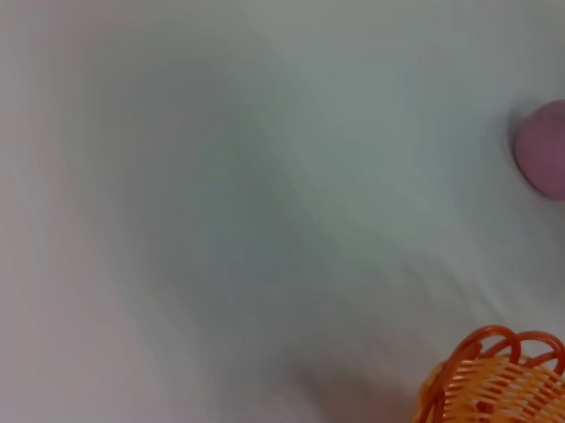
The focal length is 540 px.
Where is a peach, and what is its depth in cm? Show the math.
Location: (546, 150)
Opposite edges: (539, 108), (539, 190)
Apparent size = 190 - 108 = 82 px
Actual size ≈ 5.2 cm
Depth = focal length * actual size / apparent size = 540 * 5.2 / 82 = 34.2 cm
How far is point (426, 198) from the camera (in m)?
0.298
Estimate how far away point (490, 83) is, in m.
0.363
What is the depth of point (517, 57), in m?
0.390
